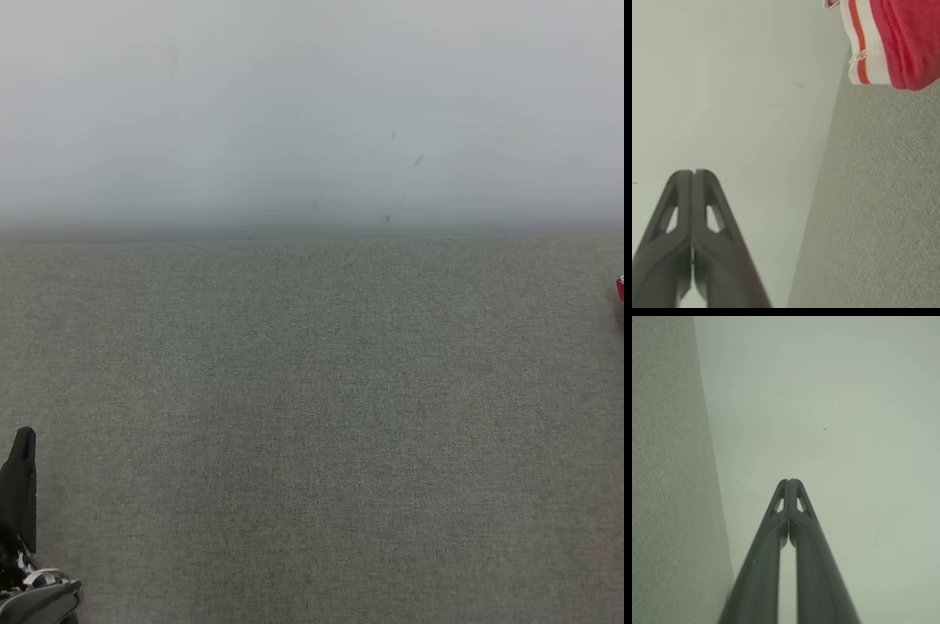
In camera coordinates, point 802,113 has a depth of twenty-four inches.
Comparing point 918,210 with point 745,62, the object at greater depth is point 745,62.
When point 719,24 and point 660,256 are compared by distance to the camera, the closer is point 660,256.
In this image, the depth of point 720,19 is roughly twenty inches.
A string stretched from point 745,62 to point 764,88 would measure two inches.
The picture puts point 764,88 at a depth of twenty-two inches.
